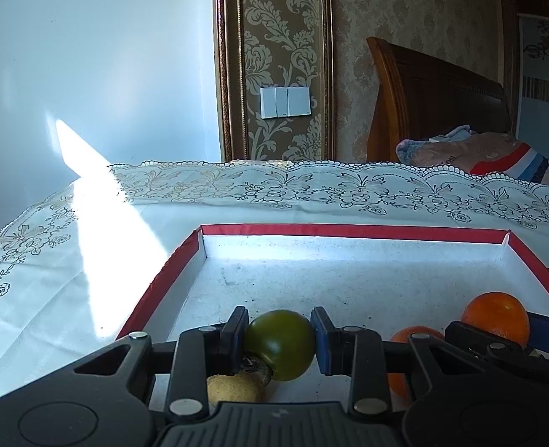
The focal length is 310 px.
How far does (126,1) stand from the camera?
58.6 cm

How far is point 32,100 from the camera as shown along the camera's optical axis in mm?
559

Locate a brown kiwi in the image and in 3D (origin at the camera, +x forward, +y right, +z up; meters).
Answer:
[234,388], at (0.142, -0.020, -0.082)

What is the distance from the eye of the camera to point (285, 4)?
0.76 meters

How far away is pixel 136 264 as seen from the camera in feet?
0.96

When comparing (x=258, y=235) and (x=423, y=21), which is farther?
(x=423, y=21)

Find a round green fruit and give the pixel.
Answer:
(280, 344)

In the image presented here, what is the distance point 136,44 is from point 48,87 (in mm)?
247

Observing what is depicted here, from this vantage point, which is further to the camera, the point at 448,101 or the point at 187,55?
the point at 448,101

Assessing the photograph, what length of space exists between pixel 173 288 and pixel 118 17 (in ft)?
2.44

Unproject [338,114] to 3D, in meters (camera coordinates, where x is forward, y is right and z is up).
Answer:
(1.077, 0.228, 0.394)

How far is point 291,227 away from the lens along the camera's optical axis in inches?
11.21

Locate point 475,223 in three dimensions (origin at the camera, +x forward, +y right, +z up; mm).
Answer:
(349, 260, 3)

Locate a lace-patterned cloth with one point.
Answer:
(324, 194)

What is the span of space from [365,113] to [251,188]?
34.19 inches

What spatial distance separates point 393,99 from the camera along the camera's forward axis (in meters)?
1.05

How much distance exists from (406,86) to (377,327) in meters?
1.16

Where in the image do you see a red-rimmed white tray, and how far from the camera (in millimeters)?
[349, 231], 279 millimeters

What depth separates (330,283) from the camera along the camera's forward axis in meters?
0.26

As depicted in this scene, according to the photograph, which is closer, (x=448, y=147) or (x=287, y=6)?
(x=287, y=6)

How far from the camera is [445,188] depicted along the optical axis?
0.47 metres
